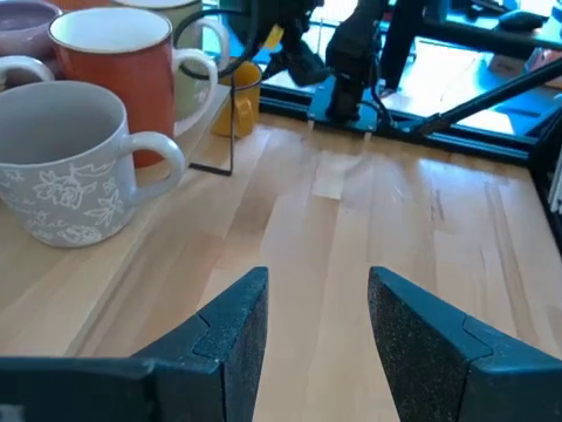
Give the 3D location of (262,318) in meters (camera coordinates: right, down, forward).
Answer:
(-0.004, 0.026, 0.090)

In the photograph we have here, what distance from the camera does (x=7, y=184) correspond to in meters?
0.228

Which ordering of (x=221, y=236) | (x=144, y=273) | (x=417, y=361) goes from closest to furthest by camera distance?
(x=417, y=361), (x=144, y=273), (x=221, y=236)

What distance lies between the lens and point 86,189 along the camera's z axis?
25.1cm

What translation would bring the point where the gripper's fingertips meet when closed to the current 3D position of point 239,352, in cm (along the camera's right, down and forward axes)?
(-1.8, 0.4, -4.3)

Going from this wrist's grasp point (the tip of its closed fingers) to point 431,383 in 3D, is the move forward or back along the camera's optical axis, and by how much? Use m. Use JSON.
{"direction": "back", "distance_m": 0.040}

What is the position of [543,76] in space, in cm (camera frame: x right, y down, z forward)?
(40.9, -20.8, 58.5)

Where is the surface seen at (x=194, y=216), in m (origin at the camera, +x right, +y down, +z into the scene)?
(-0.122, 0.008, 0.536)

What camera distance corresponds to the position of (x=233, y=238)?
20.30 inches

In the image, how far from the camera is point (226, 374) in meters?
0.059

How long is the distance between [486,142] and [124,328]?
0.692 meters

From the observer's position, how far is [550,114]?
688mm

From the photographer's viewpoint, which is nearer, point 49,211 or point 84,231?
point 49,211

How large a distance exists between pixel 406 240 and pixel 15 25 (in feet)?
1.677

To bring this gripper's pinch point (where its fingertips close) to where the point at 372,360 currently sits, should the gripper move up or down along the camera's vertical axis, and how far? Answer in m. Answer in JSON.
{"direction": "down", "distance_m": 0.145}

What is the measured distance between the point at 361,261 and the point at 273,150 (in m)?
0.259

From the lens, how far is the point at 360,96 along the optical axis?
686 mm

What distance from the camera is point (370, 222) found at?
564mm

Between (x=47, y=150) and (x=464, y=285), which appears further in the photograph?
(x=464, y=285)

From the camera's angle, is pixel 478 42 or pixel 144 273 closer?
pixel 144 273

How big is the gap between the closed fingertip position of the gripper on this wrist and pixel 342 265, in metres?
0.403

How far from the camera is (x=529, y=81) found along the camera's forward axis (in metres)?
0.593

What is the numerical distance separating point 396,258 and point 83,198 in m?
0.401

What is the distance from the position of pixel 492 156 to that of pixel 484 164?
2.5cm

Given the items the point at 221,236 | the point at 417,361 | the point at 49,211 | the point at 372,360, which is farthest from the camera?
the point at 221,236

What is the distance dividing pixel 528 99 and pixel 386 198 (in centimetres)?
39.3

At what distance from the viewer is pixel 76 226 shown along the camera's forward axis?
27.4 cm
